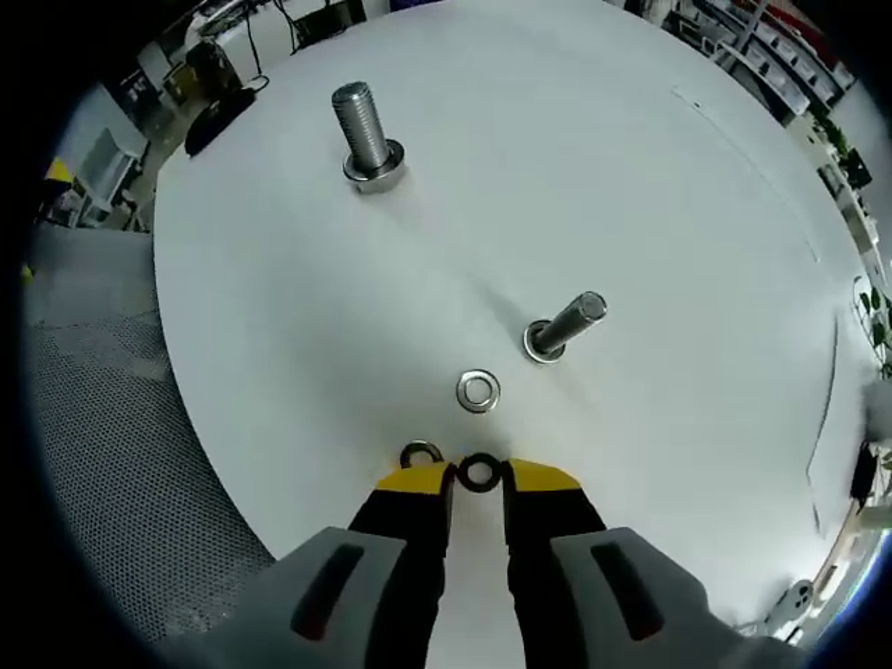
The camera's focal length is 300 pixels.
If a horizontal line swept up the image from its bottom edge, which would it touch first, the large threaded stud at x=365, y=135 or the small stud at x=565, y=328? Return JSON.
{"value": "the small stud"}
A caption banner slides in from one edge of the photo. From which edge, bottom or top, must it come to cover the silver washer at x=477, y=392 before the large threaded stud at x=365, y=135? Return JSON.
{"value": "bottom"}
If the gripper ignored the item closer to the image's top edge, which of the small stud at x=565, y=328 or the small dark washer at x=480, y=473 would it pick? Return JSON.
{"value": "the small dark washer"}
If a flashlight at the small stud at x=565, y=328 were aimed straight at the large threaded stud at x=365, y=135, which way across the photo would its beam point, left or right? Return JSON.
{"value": "left"}
